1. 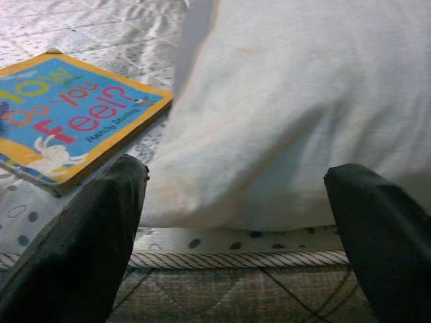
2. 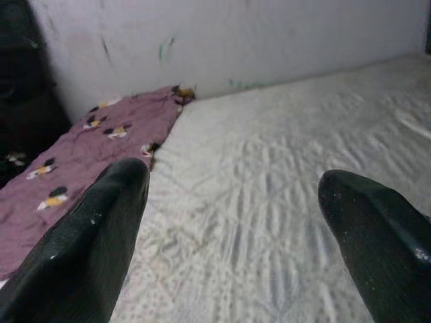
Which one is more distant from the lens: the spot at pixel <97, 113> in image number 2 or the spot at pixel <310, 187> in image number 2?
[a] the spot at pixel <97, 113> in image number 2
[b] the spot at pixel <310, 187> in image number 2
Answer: a
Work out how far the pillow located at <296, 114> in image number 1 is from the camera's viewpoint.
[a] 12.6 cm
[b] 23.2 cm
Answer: a
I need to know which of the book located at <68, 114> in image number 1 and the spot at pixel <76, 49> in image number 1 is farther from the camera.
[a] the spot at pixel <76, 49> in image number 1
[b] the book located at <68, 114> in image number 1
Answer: a
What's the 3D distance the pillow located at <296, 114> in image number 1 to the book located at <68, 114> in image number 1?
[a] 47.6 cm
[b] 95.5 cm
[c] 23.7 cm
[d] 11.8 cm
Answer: c
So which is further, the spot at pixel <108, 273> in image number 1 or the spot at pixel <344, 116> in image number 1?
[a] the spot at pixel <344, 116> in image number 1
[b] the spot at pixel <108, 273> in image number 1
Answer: a
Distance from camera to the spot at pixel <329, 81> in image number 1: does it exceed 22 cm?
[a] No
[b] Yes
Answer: a
